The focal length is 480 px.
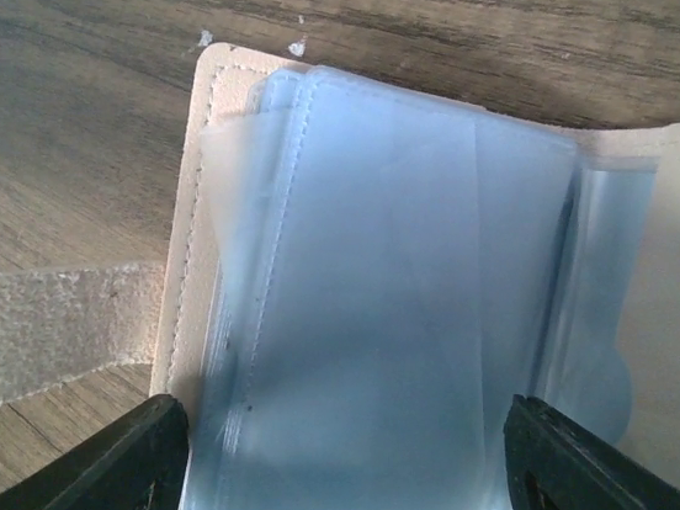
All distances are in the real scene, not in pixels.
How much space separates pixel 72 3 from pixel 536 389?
7.61 inches

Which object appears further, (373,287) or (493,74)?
(493,74)

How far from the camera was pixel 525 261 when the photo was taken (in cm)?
9.6

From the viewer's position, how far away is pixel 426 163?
0.088 m

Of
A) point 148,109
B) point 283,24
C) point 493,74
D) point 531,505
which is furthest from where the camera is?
point 148,109

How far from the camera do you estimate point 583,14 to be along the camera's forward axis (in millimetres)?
104

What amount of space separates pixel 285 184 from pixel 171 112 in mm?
85

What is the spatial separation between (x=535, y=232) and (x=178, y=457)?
83 millimetres

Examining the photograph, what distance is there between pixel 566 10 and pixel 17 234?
196mm

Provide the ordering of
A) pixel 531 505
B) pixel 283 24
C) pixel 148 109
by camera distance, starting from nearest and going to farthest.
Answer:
pixel 531 505 < pixel 283 24 < pixel 148 109

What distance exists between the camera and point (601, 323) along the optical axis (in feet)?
0.323

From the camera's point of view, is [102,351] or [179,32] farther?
[179,32]

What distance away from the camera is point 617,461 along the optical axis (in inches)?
2.65

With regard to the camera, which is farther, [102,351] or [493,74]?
[493,74]

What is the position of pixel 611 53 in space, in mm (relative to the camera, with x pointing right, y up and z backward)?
(59, 43, -102)

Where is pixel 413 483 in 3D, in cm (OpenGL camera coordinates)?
(1.5, -4.6, -9.7)

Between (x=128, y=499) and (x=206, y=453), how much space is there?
1.9cm

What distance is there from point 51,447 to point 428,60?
18.6cm

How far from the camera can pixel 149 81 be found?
0.508ft

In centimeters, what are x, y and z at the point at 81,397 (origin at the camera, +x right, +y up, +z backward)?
(-9.2, -5.1, -17.0)

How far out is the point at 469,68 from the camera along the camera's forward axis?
0.375 feet

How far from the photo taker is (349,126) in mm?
85

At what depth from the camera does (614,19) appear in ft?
0.335
